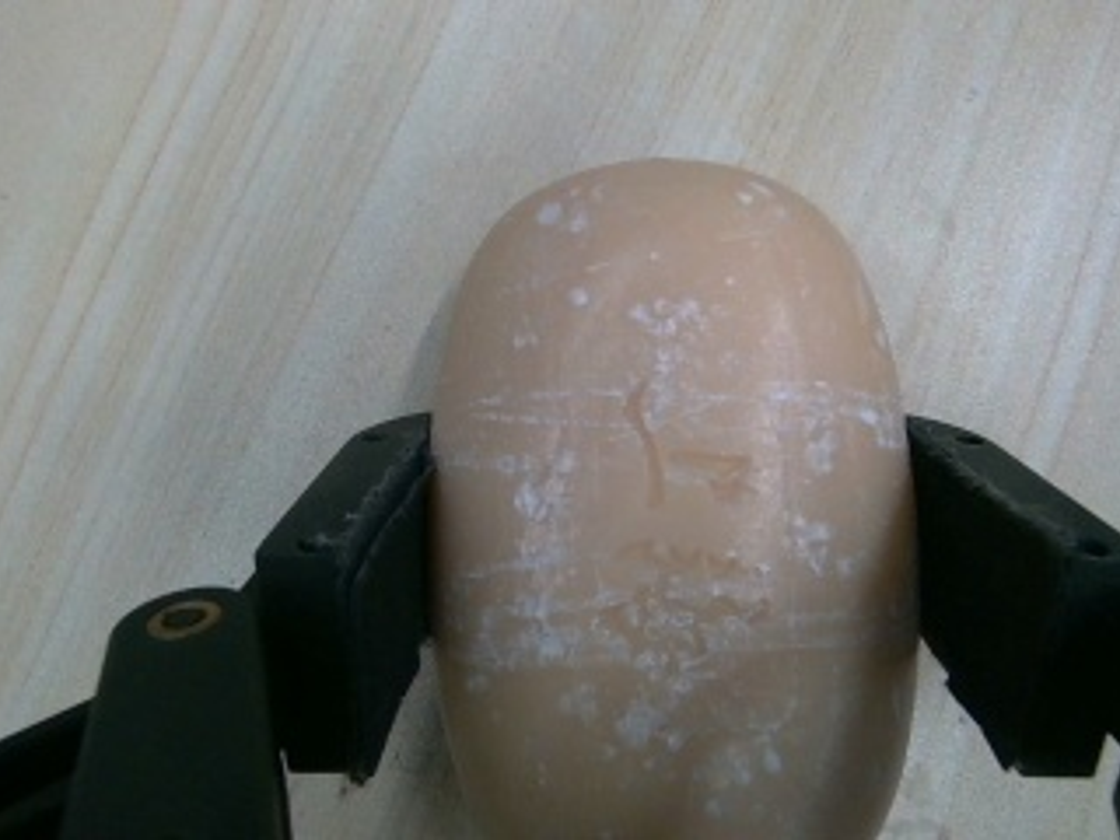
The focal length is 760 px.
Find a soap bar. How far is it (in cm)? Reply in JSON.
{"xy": [673, 502], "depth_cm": 7.3}
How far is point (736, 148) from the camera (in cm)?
11.6
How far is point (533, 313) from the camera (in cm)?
8.0
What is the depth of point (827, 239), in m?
0.087
